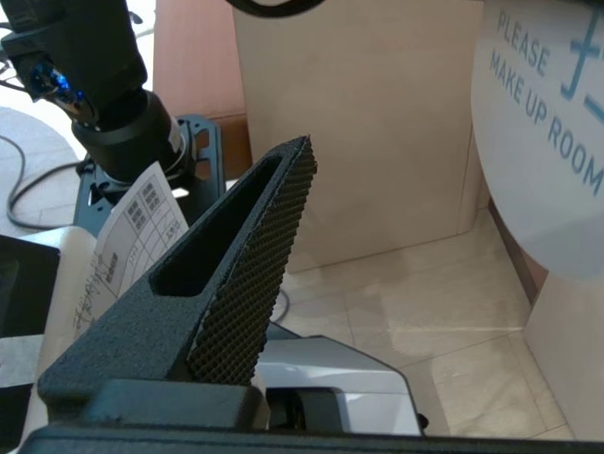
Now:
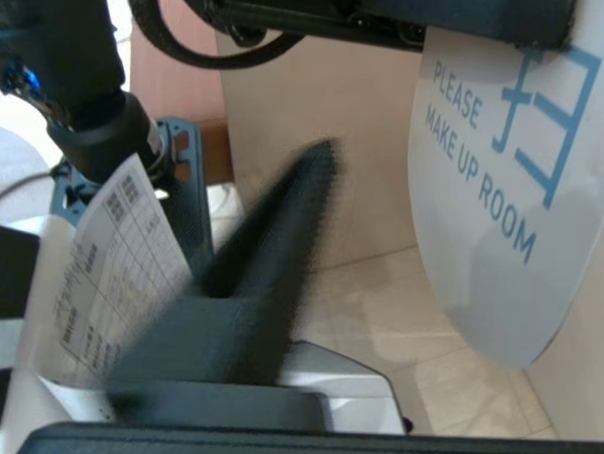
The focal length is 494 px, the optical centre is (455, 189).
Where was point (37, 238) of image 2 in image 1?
[57, 251]
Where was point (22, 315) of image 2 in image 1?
[42, 330]
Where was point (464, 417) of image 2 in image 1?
[479, 413]
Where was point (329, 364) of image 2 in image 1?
[341, 359]
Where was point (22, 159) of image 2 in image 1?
[52, 150]
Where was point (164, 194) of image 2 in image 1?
[185, 193]
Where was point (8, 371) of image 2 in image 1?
[28, 387]
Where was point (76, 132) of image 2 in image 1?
[102, 131]
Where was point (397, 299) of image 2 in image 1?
[414, 293]
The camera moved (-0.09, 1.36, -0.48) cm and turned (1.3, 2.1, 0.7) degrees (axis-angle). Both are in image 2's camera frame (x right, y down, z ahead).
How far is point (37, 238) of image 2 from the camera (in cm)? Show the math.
Match in image 1: (57, 251)
Lens distortion: small
Without the rotation = (57, 251) rotated by (-1.3, -2.1, -0.7) degrees = (26, 270)
Disparity in y = 270 - 238 = 32 px
Pixels from centre = 270 - 189 = 81 px
Depth = (focal length * move down - pixels from centre * move ahead) / disparity = (494 * 1.36 - 81 * (-0.48)) / 32 = (671.84 - (-38.88)) / 32 = 710.72 / 32 = 22.2 cm
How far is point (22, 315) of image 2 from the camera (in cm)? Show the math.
Match in image 1: (42, 330)
Lens distortion: small
Without the rotation = (42, 330) rotated by (-1.3, -2.1, -0.7) degrees = (9, 352)
Disparity in y = 352 - 315 = 37 px
Pixels from centre = 352 - 189 = 163 px
Depth = (focal length * move down - pixels from centre * move ahead) / disparity = (494 * 1.36 - 163 * (-0.48)) / 37 = (671.84 - (-78.24)) / 37 = 750.08 / 37 = 20.3 cm
